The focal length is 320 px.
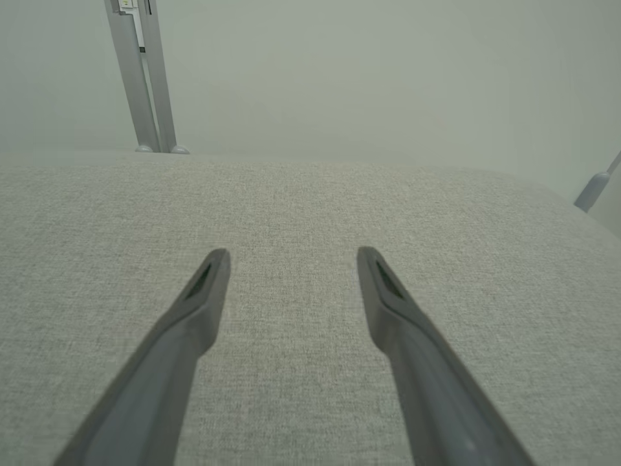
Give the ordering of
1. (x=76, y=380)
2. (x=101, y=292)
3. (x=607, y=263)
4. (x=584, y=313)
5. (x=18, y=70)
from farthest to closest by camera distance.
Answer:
(x=18, y=70) → (x=607, y=263) → (x=584, y=313) → (x=101, y=292) → (x=76, y=380)

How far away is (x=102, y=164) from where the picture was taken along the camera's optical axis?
297 millimetres

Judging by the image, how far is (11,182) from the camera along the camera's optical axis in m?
0.248

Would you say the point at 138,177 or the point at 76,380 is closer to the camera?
the point at 76,380

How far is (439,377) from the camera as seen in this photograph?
6.7 cm

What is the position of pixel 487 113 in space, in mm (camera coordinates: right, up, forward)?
(338, 229, 638)

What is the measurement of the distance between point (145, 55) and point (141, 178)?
0.373 m

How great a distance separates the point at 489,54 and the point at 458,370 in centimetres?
66.9

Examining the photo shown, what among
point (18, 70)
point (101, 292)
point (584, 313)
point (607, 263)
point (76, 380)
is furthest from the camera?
point (18, 70)

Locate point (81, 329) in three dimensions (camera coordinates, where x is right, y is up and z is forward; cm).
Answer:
(-11.7, -5.0, 15.2)

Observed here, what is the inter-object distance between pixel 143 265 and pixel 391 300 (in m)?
0.162

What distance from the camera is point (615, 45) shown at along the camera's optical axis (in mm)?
580

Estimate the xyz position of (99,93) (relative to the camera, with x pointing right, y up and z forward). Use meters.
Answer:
(-0.380, 0.253, 0.539)

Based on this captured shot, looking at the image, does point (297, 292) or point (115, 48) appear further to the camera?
point (115, 48)

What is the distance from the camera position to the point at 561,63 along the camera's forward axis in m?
0.592

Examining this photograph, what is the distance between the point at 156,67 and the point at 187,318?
0.595 meters

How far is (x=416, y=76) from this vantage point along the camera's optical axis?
0.583m

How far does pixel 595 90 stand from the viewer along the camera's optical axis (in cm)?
62.8

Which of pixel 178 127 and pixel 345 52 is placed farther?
pixel 178 127

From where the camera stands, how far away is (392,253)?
232 millimetres

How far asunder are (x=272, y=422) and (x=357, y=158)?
59.2cm

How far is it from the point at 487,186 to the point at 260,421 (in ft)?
1.070

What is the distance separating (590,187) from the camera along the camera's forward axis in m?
0.751
